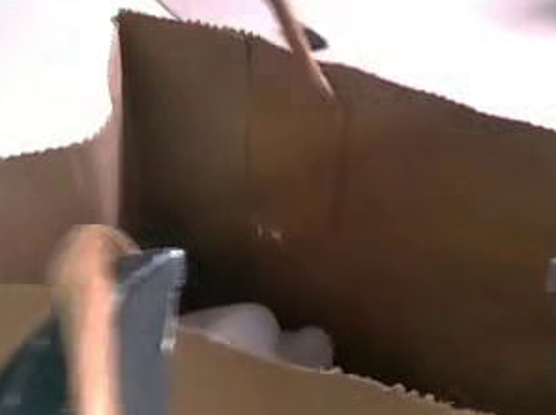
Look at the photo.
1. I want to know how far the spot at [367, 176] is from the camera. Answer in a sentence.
The distance from the camera to the spot at [367, 176] is 21.4 cm.
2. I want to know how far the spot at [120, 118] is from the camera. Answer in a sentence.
The distance from the camera to the spot at [120, 118] is 21.5 cm.
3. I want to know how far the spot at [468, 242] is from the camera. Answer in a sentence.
The distance from the camera to the spot at [468, 242] is 20.8 cm.
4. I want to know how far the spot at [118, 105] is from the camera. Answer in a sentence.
The distance from the camera to the spot at [118, 105] is 21.0 cm.
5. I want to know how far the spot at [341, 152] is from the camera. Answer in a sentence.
The distance from the camera to the spot at [341, 152] is 21.3 cm.
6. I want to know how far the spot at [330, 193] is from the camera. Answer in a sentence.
The distance from the camera to the spot at [330, 193] is 22.3 cm.
